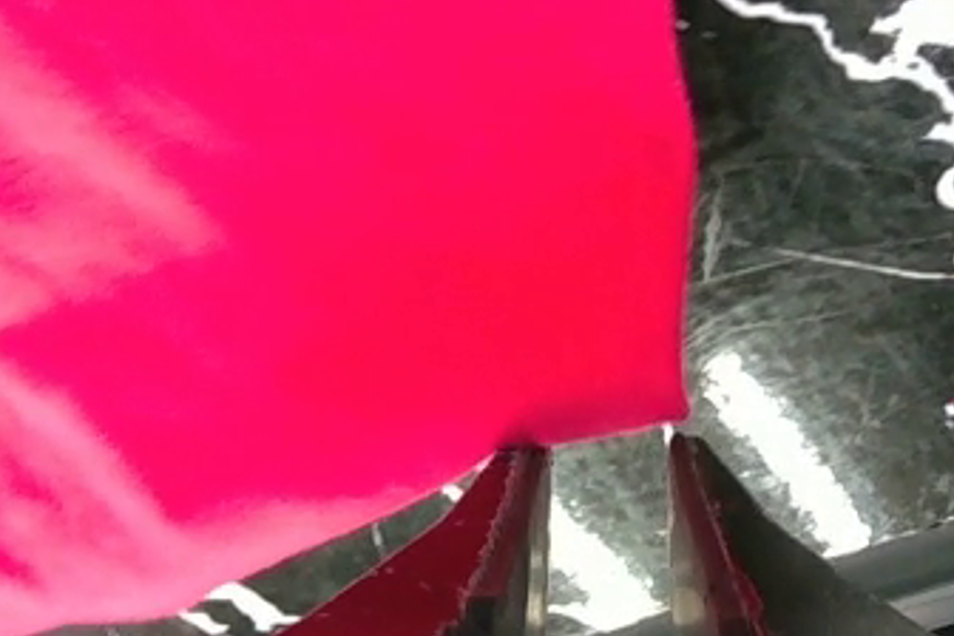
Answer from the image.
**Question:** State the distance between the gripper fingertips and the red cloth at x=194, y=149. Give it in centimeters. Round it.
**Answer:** 7

